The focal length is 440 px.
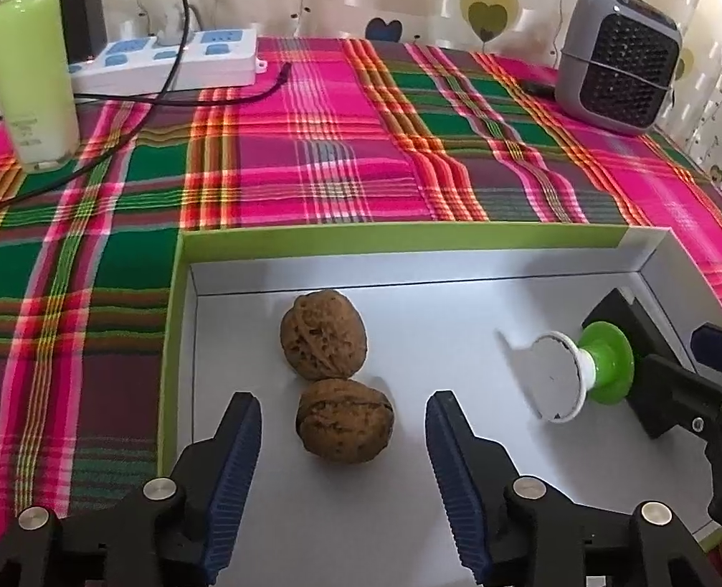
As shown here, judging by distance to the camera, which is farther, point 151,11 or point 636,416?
point 151,11

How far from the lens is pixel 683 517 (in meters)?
0.130

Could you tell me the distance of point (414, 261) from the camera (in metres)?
0.176

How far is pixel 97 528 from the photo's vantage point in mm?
64

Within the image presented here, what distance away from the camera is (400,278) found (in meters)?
0.182

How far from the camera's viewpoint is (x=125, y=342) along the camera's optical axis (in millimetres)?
151

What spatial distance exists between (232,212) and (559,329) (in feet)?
0.529

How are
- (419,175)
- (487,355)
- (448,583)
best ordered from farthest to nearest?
(419,175) > (487,355) > (448,583)

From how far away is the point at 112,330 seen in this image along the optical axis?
0.502 feet

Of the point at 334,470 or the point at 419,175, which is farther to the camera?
the point at 419,175

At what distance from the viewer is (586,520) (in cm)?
7.0

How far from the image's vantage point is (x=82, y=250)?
176 mm

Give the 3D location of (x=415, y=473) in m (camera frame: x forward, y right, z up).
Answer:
(0.137, 0.018, -0.059)

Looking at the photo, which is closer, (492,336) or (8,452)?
(8,452)

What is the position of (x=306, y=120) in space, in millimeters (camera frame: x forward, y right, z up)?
(267, -34, 111)

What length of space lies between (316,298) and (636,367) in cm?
12.4

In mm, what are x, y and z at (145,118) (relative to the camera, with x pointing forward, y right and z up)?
(250, -141, 116)

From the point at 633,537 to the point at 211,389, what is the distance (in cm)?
13.3

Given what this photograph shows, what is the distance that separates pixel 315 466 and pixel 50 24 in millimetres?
253

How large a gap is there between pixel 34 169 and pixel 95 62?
118 millimetres

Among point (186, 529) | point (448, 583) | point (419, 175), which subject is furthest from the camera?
point (419, 175)

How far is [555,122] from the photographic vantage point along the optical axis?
0.336 m

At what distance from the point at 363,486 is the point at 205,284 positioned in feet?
0.310
